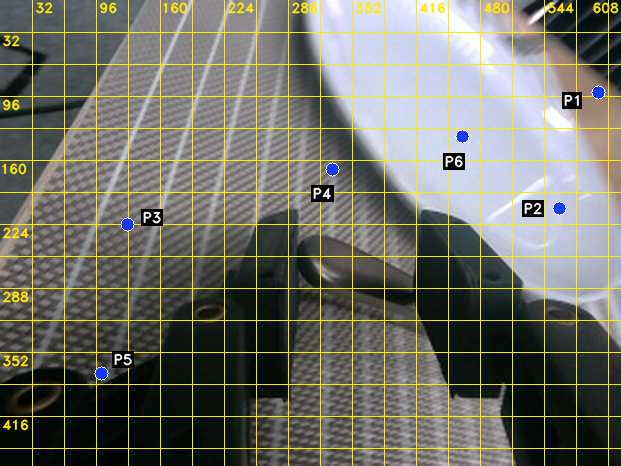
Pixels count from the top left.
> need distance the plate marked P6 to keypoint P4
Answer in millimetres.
About 97mm.
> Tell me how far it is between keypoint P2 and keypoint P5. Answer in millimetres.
About 232mm.
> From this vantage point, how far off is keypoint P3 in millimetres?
About 105mm.
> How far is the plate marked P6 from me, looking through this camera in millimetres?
About 214mm.
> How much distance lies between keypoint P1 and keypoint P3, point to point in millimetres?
About 470mm.
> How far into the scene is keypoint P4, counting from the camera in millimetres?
About 153mm.
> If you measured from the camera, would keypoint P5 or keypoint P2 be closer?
Keypoint P5.
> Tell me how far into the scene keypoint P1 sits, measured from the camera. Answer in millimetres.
About 408mm.
